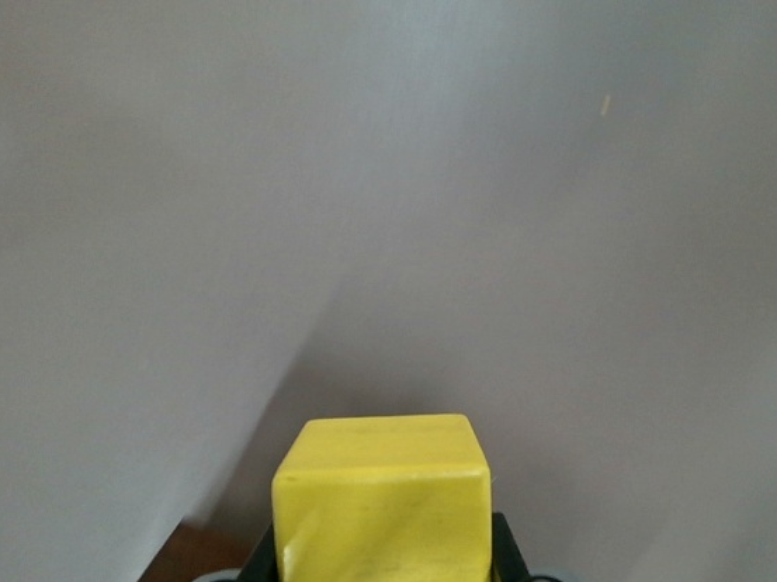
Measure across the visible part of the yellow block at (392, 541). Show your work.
Real span ≈ 4.9 cm
Endpoints: (276, 547), (489, 537)
Span in the image = √((489 − 276)² + (547 − 537)²) = 213 px
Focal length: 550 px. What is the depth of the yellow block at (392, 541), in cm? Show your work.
Depth = focal length × real span ÷ span in the image = 550 × 4.9 ÷ 213 = 12.7 cm
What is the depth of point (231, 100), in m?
0.39
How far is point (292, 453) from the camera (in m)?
0.14
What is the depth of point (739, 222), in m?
0.44
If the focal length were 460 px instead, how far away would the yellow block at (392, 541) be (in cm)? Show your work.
Depth = focal length × real span ÷ span in the image = 460 × 4.9 ÷ 213 = 10.6 cm
